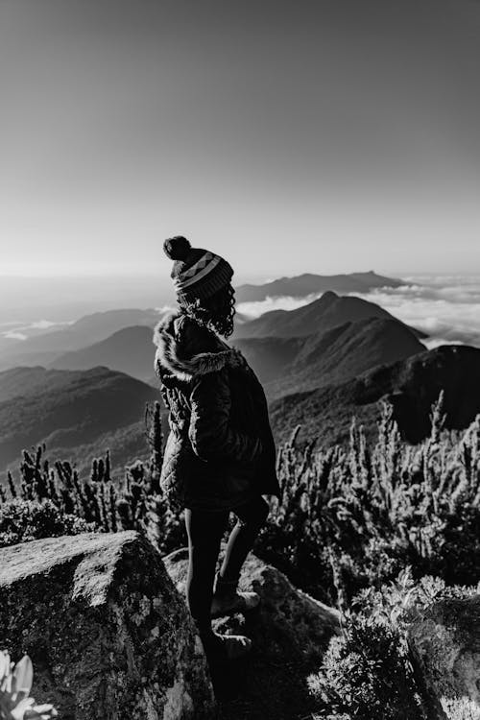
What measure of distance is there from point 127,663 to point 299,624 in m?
1.44

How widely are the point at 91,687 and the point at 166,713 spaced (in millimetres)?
323

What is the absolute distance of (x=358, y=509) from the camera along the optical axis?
13.2 ft

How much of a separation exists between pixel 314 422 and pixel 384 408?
4898 centimetres

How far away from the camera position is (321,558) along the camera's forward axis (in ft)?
13.0

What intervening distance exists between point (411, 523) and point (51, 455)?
78.0 meters

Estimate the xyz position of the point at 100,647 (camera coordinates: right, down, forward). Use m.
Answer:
(-0.46, 0.95, 1.42)

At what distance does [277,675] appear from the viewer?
2223 mm

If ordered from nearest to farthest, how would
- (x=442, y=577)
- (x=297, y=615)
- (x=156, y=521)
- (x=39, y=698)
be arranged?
(x=39, y=698)
(x=297, y=615)
(x=442, y=577)
(x=156, y=521)

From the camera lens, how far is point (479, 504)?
369 cm

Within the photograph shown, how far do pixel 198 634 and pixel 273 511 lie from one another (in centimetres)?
268

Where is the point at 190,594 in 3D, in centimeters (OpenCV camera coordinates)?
(-23, 111, 204)

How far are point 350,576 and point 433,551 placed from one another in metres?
0.68

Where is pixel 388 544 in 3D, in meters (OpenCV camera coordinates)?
(1.21, 1.51, 3.54)

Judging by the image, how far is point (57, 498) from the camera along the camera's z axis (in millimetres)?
4336

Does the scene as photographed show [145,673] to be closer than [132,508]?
Yes

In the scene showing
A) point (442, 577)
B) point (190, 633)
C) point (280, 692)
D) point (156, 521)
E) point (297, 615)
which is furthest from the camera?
point (156, 521)

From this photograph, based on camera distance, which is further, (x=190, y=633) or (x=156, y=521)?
(x=156, y=521)

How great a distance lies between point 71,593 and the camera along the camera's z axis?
153 cm

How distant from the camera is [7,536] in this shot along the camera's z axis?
3.15 meters

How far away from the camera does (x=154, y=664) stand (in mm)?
1528

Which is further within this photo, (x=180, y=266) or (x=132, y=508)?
(x=132, y=508)

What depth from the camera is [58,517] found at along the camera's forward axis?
135 inches
